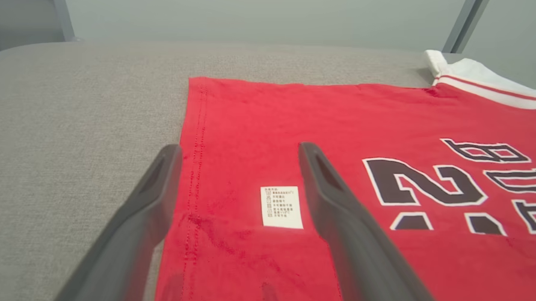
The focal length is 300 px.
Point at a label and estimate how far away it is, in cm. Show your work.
Location: (281, 212)
Edge pixels: (262, 208), (299, 207)
Size in pixels = sqrt((299 - 262)**2 + (208 - 207)**2) = 37 px
Actual size ~ 2.5 cm
Distance from the camera = focal length * actual size / size in pixels = 300 * 2.5 / 37 = 20.3 cm
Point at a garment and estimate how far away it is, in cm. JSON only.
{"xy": [476, 161], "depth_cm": 23.7}
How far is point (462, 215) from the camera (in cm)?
19.7
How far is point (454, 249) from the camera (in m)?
0.181
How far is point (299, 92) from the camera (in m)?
0.314
